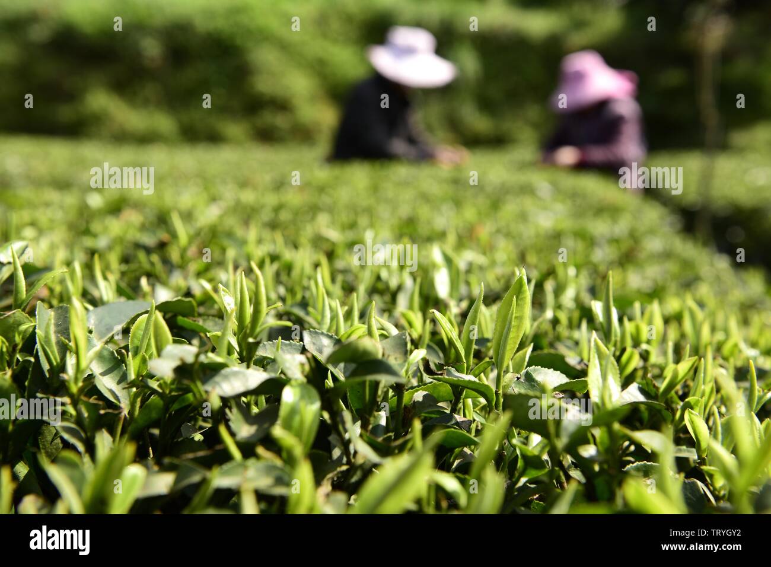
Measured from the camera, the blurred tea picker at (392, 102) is 12.0 feet away.
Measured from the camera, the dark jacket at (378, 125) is 11.3 feet away.
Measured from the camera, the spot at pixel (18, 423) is 4.7 feet away.
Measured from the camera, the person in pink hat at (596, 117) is 12.6 feet away.
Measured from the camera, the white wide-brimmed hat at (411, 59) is 11.9 feet away.
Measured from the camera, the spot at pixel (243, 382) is 4.7 feet away.
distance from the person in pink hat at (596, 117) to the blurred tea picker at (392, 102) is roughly 2.9 feet
